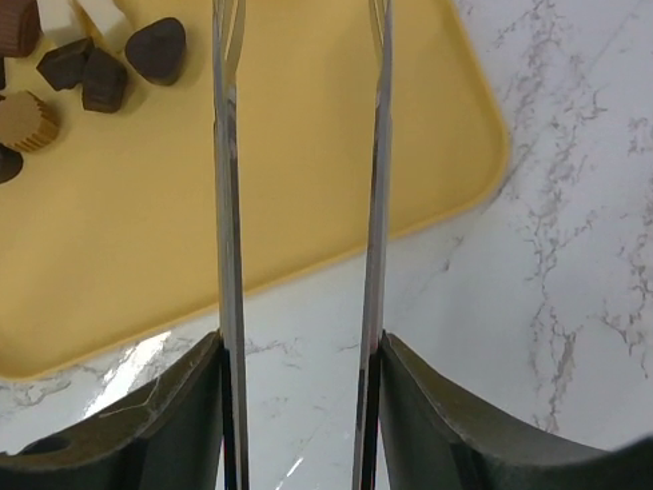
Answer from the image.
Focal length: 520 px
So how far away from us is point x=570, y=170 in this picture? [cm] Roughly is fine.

27 centimetres

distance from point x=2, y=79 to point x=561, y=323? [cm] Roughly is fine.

33 centimetres

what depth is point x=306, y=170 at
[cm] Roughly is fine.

28 centimetres

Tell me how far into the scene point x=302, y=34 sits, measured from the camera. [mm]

286 millimetres

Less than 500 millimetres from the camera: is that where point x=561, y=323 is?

yes

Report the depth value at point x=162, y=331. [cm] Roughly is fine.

28 centimetres

